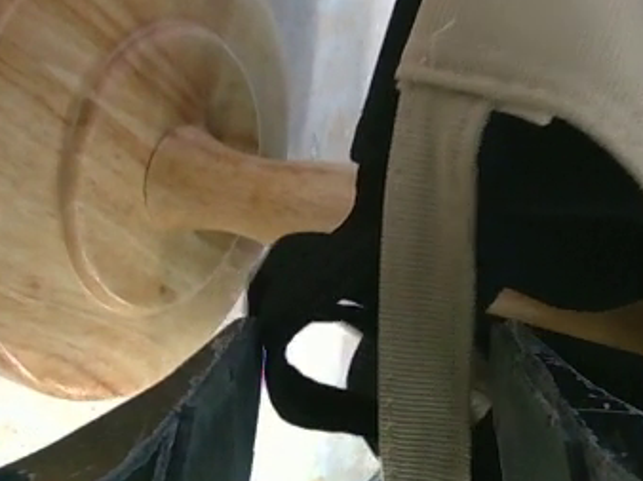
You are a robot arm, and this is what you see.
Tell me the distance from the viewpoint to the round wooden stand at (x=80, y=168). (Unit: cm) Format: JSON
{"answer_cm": 21.2}
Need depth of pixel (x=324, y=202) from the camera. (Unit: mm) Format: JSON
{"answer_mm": 217}
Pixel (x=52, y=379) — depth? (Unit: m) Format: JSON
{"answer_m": 0.230}
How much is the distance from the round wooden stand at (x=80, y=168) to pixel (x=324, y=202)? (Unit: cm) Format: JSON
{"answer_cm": 6.9}
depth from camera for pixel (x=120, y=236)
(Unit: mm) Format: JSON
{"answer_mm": 232}
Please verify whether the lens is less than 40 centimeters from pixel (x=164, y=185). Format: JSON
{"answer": true}
